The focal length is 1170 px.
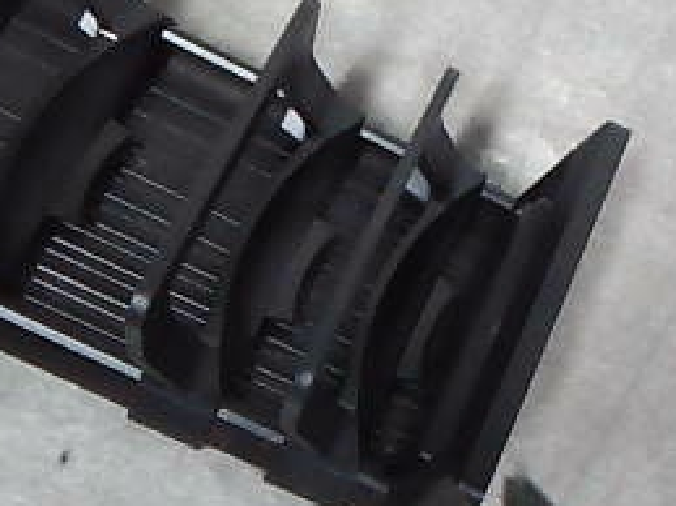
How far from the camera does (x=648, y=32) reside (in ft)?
1.427

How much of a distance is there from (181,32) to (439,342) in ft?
0.419

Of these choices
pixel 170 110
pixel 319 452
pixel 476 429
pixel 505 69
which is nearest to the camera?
pixel 476 429

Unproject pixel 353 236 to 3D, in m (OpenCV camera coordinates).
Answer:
(0.005, -0.005, 0.374)

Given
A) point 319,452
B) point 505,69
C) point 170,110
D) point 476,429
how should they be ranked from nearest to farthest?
point 476,429, point 319,452, point 170,110, point 505,69

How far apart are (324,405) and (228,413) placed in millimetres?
28

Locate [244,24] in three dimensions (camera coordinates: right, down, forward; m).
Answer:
(-0.032, -0.078, 0.407)

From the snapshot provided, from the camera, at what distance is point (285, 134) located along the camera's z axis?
37.7 centimetres

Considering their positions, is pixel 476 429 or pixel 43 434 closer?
pixel 476 429

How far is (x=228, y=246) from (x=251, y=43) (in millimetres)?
83

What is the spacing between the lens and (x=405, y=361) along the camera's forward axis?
0.359 m

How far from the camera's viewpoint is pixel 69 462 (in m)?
0.348

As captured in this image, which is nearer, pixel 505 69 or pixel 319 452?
pixel 319 452

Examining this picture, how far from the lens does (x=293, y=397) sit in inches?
11.52

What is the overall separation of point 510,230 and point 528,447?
69 mm

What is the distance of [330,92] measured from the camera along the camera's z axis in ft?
1.207

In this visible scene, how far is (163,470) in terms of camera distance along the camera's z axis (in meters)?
0.351

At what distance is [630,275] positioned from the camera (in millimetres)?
398

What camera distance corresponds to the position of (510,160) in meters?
0.405

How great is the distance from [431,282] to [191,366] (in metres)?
0.080

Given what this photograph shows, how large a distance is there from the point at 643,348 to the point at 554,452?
5.0 centimetres

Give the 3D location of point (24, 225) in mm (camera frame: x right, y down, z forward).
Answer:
(-88, -8, 349)

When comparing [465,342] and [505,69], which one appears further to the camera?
[505,69]
